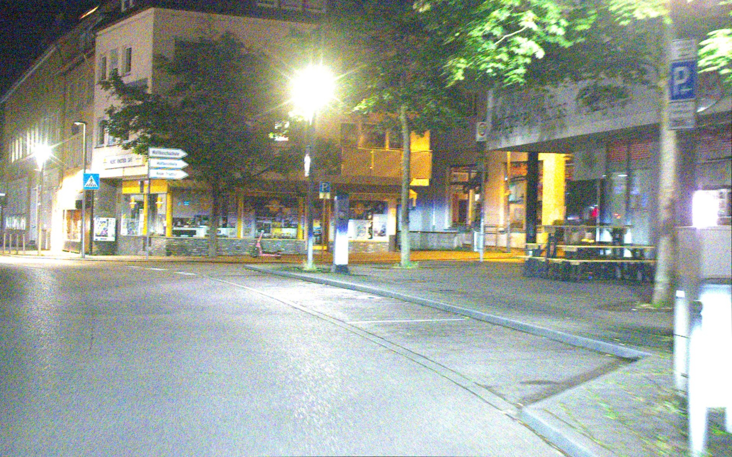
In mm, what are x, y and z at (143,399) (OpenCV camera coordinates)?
(-1805, 1430, 10700)

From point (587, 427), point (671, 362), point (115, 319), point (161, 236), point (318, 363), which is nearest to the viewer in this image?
point (587, 427)

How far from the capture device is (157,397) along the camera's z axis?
10.8 meters

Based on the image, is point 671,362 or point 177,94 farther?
point 177,94

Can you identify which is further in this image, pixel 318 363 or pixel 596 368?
pixel 318 363

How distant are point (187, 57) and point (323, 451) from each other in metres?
44.2

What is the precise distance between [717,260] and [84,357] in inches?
281

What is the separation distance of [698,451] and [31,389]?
603 centimetres

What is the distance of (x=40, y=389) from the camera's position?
37.0 feet

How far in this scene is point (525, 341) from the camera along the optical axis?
15.3m

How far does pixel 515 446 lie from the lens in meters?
8.59

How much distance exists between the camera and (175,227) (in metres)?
52.4

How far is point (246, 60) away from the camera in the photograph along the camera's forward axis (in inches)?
1894

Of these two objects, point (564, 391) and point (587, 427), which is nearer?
point (587, 427)

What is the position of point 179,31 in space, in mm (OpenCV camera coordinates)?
(-7193, -7509, 51101)

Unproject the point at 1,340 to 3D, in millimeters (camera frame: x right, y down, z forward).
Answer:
(-4268, 1367, 15389)

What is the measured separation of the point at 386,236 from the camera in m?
56.8

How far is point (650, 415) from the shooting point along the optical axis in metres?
9.32

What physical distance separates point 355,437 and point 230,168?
39.2 m

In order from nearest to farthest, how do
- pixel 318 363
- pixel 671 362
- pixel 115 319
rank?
pixel 671 362, pixel 318 363, pixel 115 319

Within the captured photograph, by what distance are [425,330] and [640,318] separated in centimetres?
310

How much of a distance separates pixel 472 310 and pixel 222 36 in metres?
34.9

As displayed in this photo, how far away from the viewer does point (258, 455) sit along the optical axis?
825cm
